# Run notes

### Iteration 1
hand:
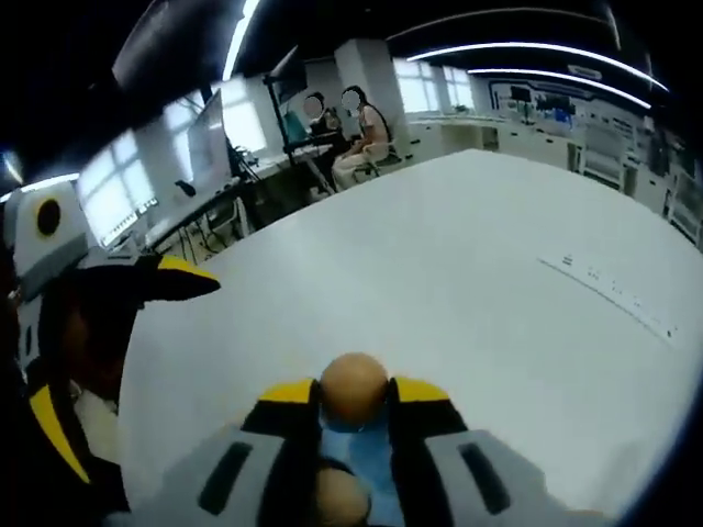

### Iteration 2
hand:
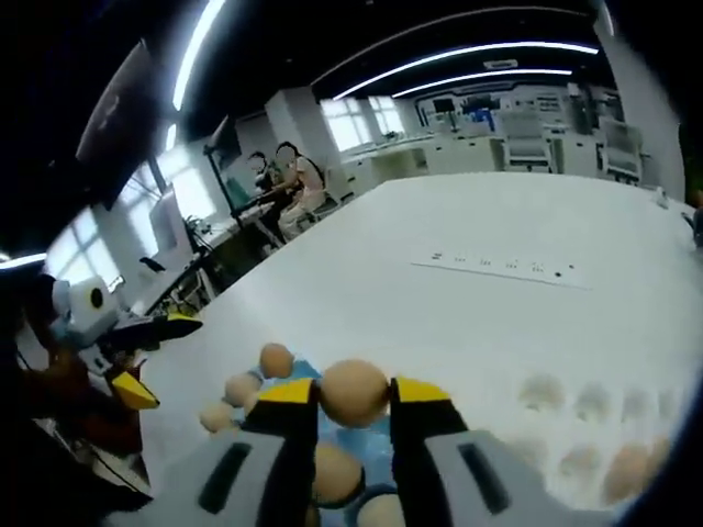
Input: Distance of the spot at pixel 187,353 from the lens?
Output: roughly 364mm
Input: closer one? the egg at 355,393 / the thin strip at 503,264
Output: the egg
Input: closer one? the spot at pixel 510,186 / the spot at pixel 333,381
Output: the spot at pixel 333,381
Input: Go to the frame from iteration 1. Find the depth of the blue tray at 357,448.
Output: roughly 95mm
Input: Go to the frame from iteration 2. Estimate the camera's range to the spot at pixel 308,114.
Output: roughly 3461mm
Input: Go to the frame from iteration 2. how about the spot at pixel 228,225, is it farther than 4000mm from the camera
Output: no
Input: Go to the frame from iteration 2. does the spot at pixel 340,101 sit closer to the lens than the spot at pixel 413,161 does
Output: no
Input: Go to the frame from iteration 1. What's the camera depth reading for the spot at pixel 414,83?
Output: roughly 3808mm
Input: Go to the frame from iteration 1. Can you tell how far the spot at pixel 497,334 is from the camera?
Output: roughly 160mm
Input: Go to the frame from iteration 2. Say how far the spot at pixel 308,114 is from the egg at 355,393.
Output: roughly 4546mm
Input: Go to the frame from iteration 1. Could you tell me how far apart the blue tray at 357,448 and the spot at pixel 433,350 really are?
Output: roughly 99mm
